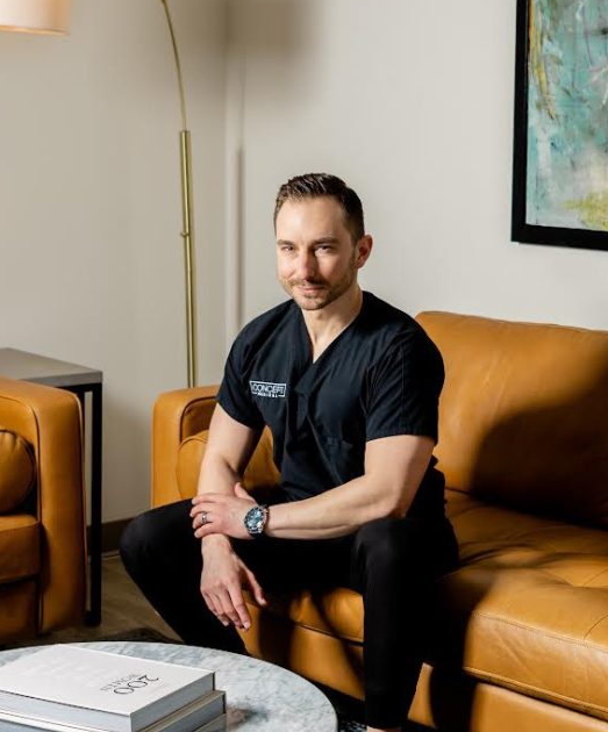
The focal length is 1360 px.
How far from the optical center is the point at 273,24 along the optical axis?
409 centimetres

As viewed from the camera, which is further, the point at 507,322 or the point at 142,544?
the point at 507,322

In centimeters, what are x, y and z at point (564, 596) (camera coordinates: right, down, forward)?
(44, 39, 226)

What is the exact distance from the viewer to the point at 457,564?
8.30 ft

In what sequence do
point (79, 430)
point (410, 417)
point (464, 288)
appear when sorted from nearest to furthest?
point (410, 417) → point (79, 430) → point (464, 288)

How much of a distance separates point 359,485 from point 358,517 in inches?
2.3

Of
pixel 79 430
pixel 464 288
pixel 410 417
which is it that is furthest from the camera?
pixel 464 288

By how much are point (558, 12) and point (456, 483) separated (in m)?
1.15

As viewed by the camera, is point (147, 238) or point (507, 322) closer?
point (507, 322)

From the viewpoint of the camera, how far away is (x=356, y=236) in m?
2.48

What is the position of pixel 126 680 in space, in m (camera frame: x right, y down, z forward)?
(-0.24, 0.42, 1.81)

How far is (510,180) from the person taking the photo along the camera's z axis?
3.46 meters

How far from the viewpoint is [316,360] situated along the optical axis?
8.39 feet

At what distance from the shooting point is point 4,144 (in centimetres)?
378

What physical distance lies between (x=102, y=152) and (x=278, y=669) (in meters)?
2.28

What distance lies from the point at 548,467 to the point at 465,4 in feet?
4.35

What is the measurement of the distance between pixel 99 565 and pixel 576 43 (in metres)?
1.70

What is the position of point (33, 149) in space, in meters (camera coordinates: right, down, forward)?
(-0.75, -0.60, 3.84)

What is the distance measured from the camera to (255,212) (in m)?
4.24

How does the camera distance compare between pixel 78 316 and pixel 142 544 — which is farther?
pixel 78 316

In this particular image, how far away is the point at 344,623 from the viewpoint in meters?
2.48

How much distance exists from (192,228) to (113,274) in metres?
0.27

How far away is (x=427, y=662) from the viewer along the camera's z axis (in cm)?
241
